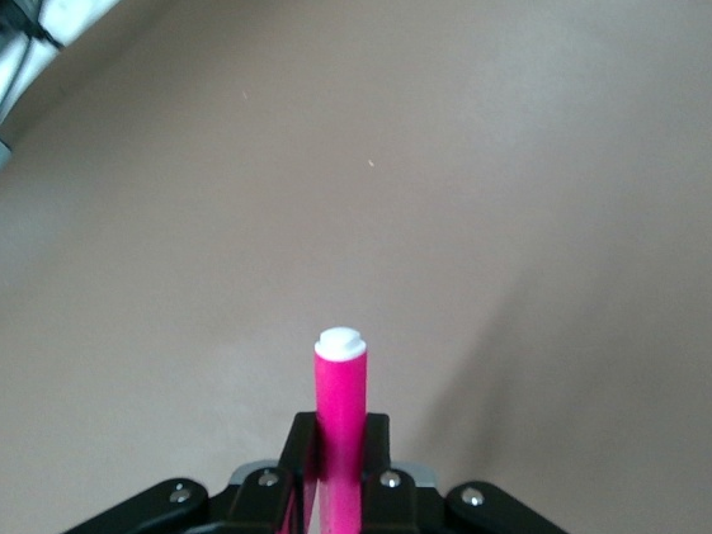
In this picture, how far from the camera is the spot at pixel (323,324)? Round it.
38 centimeters
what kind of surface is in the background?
Plain beige-grey surface
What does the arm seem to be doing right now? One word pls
Holding
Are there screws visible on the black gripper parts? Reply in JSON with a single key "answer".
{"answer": "yes"}
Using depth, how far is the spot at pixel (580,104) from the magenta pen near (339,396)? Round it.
37 centimeters
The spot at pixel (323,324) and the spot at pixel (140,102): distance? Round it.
26 centimeters
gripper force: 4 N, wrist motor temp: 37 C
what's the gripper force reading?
4 N
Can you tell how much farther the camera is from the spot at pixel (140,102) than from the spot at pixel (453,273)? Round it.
7 centimeters
